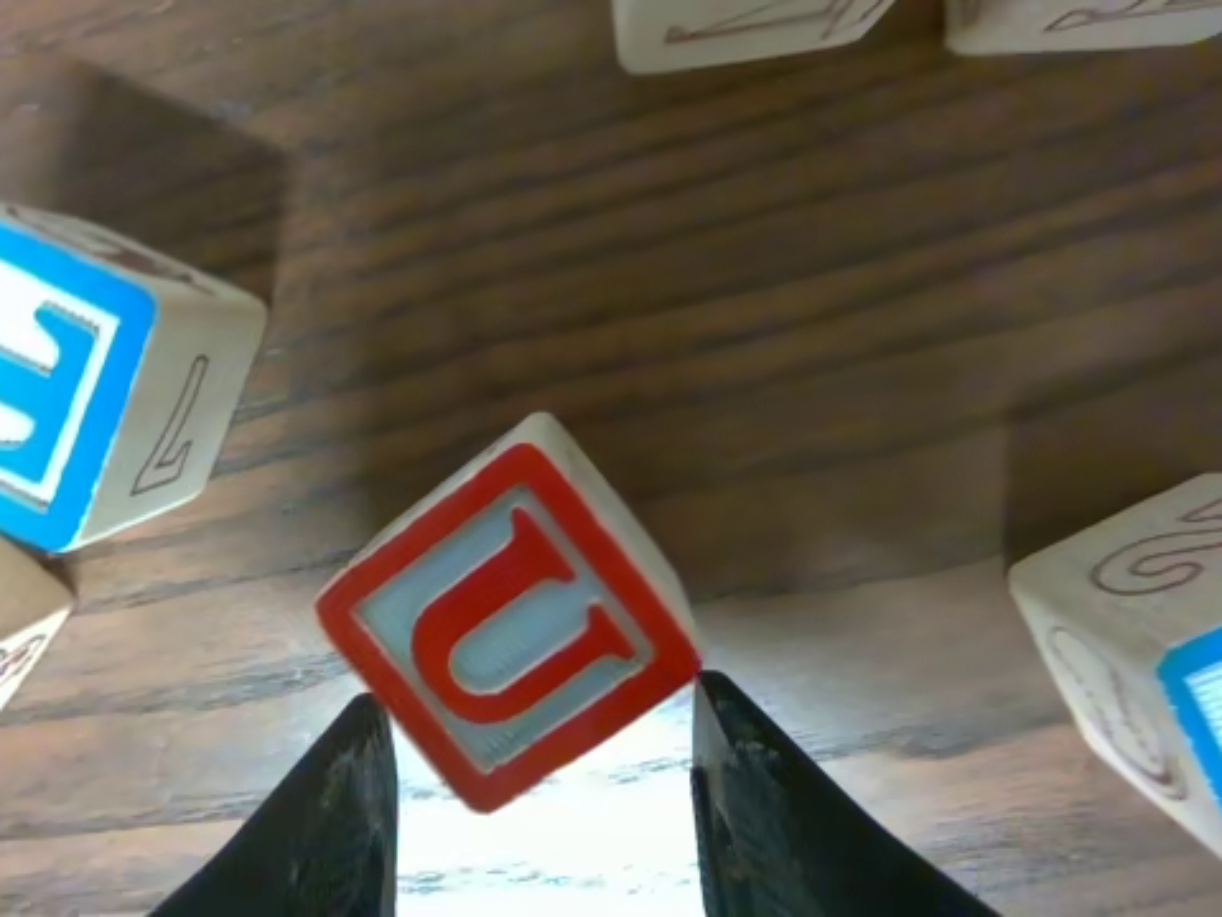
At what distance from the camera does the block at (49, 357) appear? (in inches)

3.3 in.

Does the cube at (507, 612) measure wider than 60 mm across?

No.

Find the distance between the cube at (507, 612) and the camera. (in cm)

8.2 cm.

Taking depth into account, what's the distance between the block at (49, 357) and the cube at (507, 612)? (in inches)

2.1 in.

